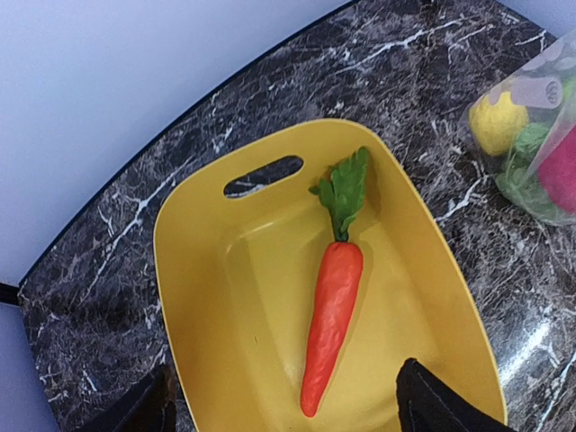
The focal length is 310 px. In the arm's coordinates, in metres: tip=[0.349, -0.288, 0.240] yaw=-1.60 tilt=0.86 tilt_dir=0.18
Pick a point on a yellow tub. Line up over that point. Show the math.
Yellow tub: at (238, 260)
Where the gripper would land: (335, 357)
Offset right in the image ≈ -0.103 m
Offset up in the image ≈ 0.107 m
Image right, in the arm's axes = (cos(yaw), sin(yaw)) = (cos(-1.60), sin(-1.60)) = (-0.029, -1.000)
Image up, in the arm's axes = (-sin(yaw), cos(yaw)) = (1.000, -0.029)
Move = offset right × image right + offset up × image up = -0.103 × (-0.029, -1.000) + 0.107 × (1.000, -0.029) = (0.110, 0.100) m
New position = tip + move = (0.349, -0.288) + (0.110, 0.100) = (0.459, -0.188) m
Length of the move = √(0.110² + 0.100²) = 0.149 m
Already lined up (within 0.02 m)? 0.149 ≥ 0.02, so no
